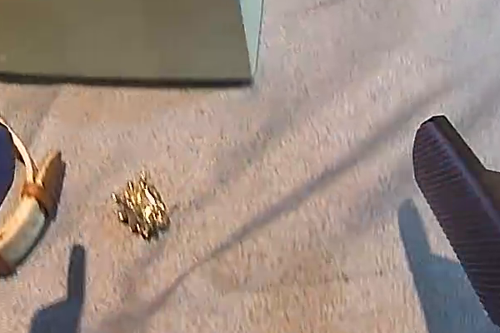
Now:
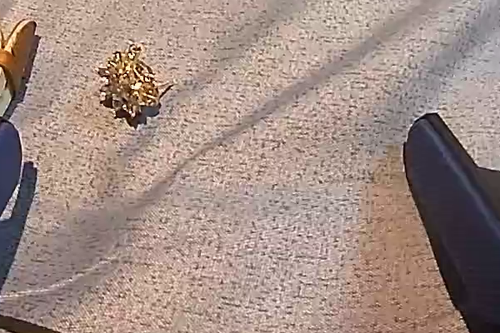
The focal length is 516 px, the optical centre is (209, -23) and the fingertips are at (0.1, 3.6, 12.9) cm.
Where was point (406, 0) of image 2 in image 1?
[384, 116]
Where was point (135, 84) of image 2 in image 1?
[147, 206]
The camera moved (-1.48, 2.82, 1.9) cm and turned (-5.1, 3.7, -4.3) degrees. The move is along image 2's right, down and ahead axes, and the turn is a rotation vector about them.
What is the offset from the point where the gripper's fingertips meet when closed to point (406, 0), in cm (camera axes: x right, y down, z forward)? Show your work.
Match in image 1: (384, 116)
Lens distortion: too large to triangulate
Depth ≈ 14.6 cm
Right of the camera ≈ 5.9 cm
Down from the camera ≈ 0.7 cm
From the fingertips = (right, down, depth) - fingertips = (5.9, 0.7, 14.6) - (0.1, 3.6, 12.9) = (5.8, -2.9, 1.7) cm
Between the fingers? no
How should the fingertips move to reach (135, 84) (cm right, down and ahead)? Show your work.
Match in image 1: (147, 206)
Lens distortion: too large to triangulate
Depth ≈ 13.0 cm
Right of the camera = (x - centre x) × depth / focal length = (135 - 209) × 13.0 / 516 = -1.9 cm
Down from the camera = (y - centre y) × depth / focal length = (84 - (-23)) × 13.0 / 516 = 2.7 cm
From the fingertips = (right, down, depth) - fingertips = (-1.9, 2.7, 13.0) - (0.1, 3.6, 12.9) = (-2.0, -0.9, 0.1) cm
Between the fingers? maybe
